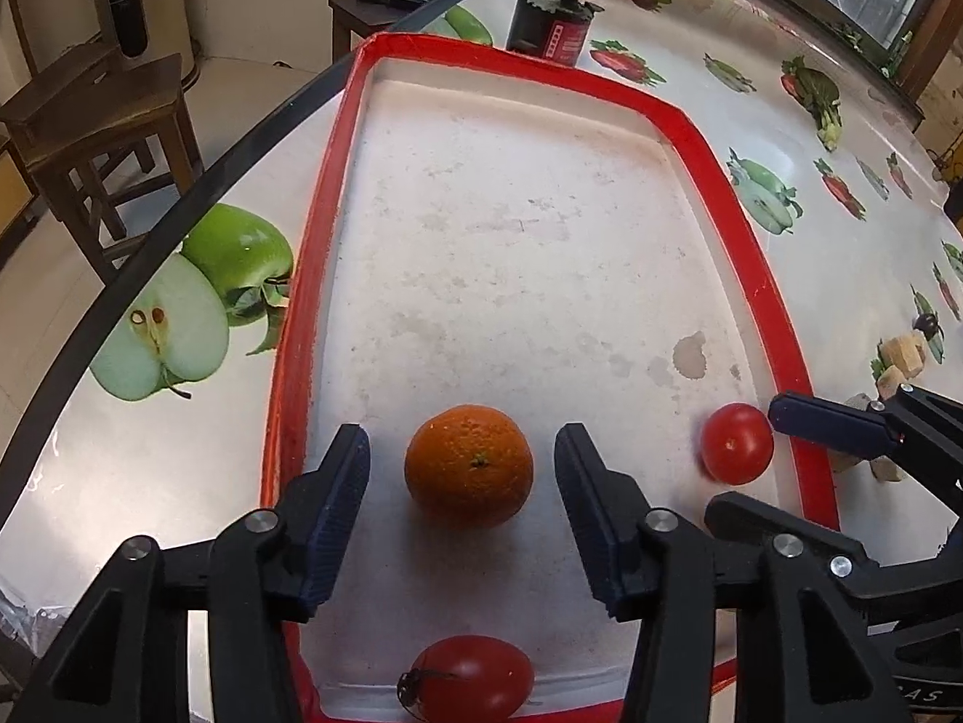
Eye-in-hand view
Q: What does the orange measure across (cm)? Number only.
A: 3.4
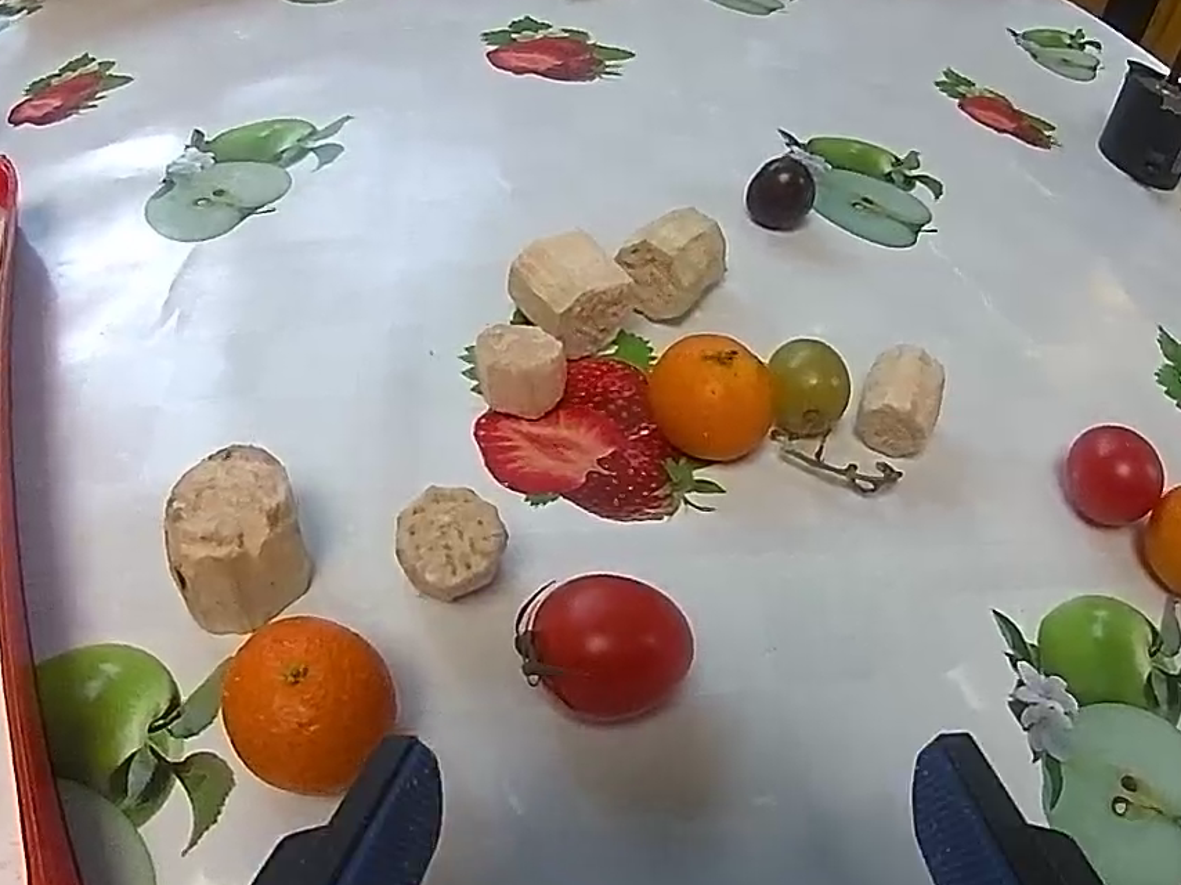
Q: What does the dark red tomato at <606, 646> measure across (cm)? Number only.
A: 3.4
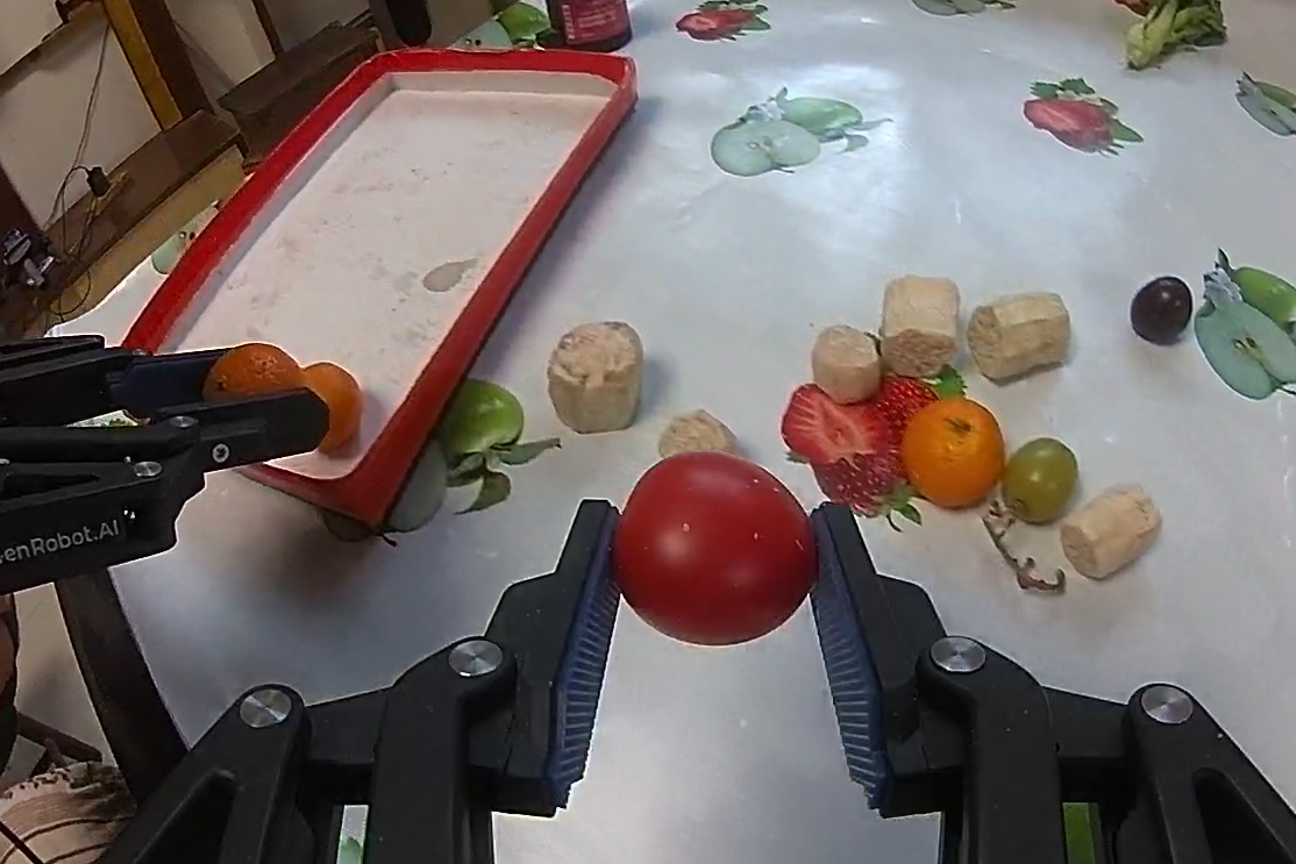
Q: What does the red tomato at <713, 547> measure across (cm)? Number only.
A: 3.1
